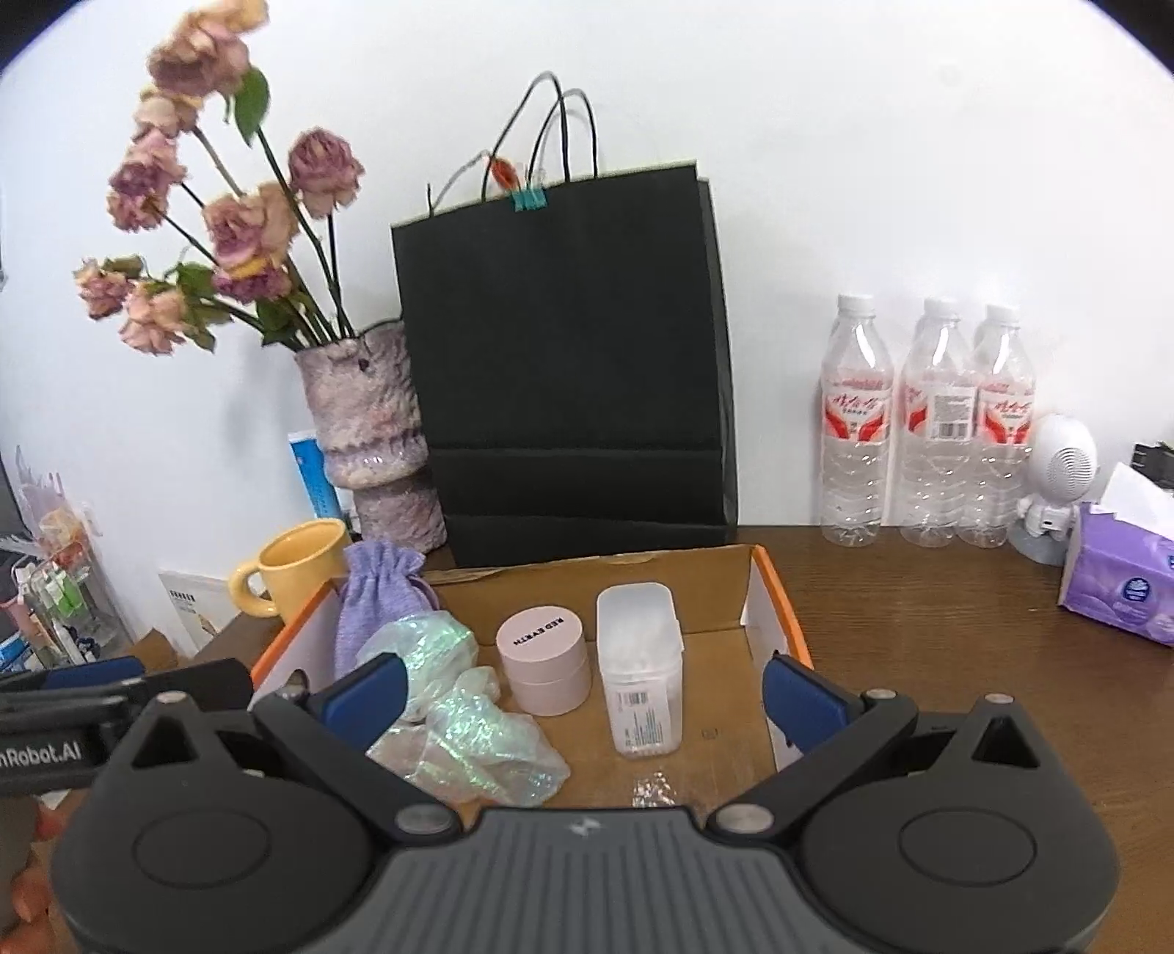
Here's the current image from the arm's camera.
Planning a pinch grasp: is the white rectangular plastic container narrower than the 3 centimetres finger gap? True or false? False.
distance camera the white rectangular plastic container
Roughly is fine. Don't use digits. Twenty-eight centimetres.
